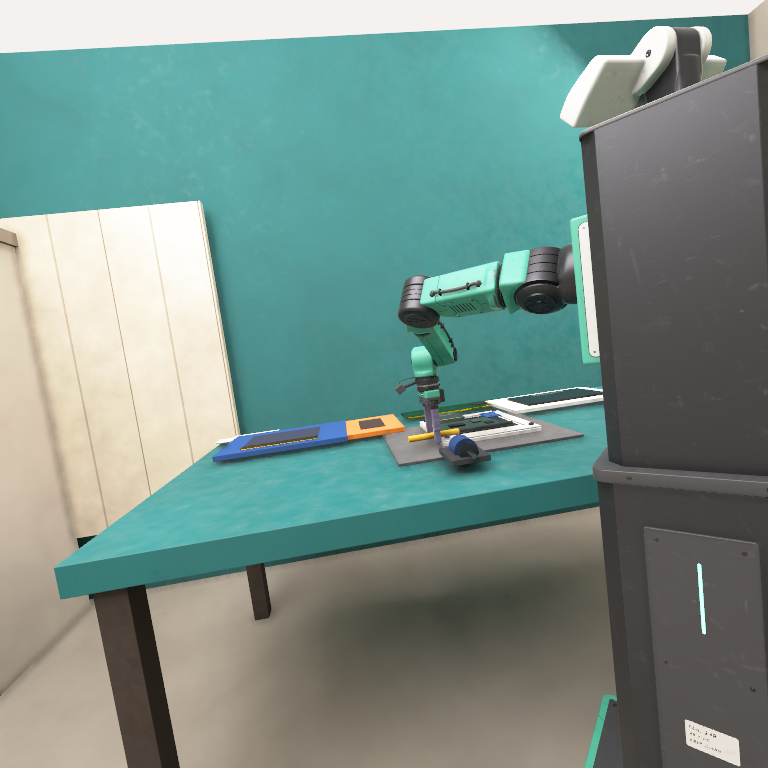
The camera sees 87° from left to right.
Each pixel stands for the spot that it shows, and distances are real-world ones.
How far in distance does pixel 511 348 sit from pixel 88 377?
2.10 metres

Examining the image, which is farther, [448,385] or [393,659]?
[448,385]

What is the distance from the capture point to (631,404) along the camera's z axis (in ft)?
1.50

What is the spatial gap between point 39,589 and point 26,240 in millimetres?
1519

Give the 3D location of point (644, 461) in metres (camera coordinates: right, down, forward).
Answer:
(0.296, 0.088, 0.456)

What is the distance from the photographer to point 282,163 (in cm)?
197.9

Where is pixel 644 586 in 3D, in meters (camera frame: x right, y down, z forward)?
(0.300, 0.233, 0.462)

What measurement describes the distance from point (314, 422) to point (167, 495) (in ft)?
3.51

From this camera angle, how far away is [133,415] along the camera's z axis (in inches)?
75.10

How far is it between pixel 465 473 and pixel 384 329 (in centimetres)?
129.7

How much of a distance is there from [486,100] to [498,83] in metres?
0.11

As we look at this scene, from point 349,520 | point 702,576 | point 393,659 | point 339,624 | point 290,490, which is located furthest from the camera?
point 339,624

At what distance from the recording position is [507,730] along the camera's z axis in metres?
1.07

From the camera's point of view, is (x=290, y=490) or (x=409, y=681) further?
(x=409, y=681)

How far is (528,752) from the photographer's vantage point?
1.01 metres

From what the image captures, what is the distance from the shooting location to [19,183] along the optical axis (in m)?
1.86

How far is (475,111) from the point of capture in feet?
6.78

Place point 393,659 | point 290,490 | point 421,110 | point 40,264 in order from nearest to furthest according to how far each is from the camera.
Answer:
point 290,490, point 393,659, point 40,264, point 421,110

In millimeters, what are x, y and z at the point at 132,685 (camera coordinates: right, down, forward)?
(-468, 561, 746)

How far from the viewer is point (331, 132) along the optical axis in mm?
1994

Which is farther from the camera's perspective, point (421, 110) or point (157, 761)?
point (421, 110)

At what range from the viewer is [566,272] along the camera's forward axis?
2.058 ft

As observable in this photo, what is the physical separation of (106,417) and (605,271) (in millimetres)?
2144
